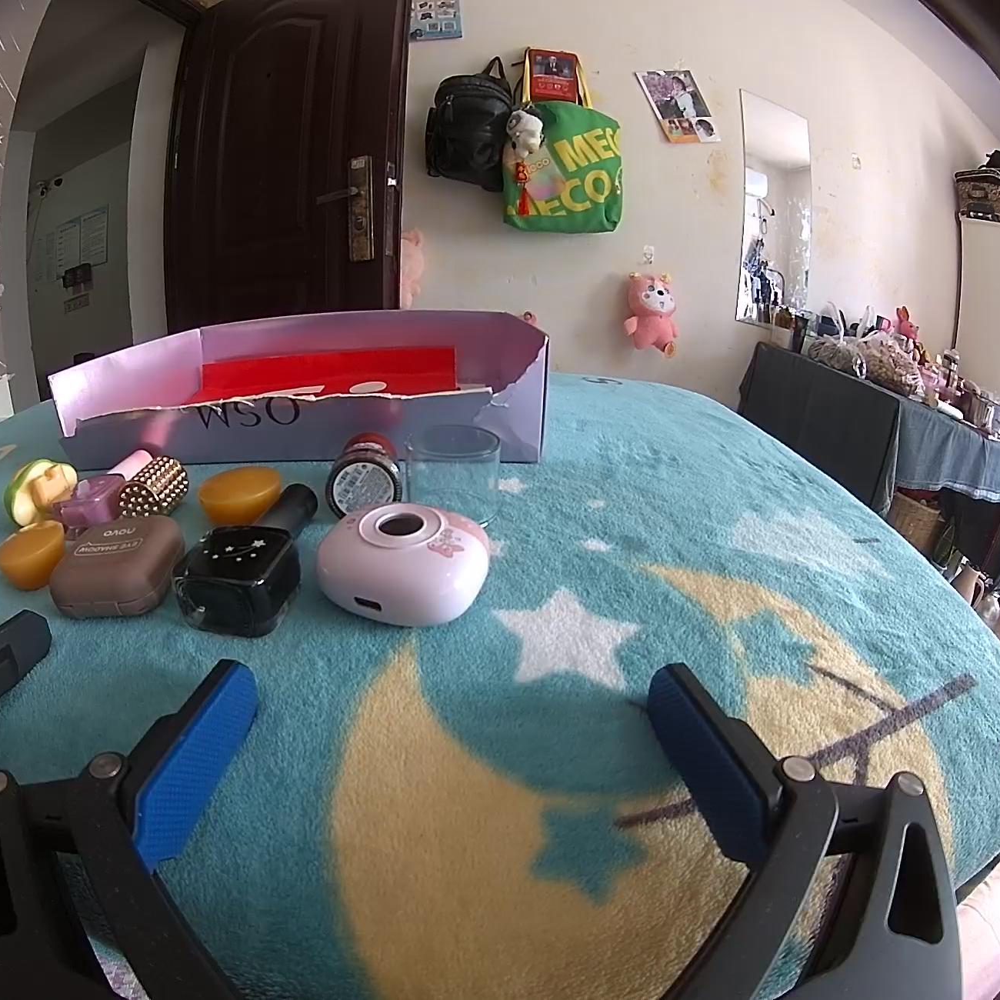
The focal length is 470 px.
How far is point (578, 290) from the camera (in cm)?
121.8
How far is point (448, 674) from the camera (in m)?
0.12
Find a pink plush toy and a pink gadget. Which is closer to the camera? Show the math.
Pink plush toy: at (650, 296), depth ~ 112.8 cm
Pink gadget: at (398, 564), depth ~ 12.8 cm
Comparison: 12.8 < 112.8
Answer: pink gadget
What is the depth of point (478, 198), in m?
1.09
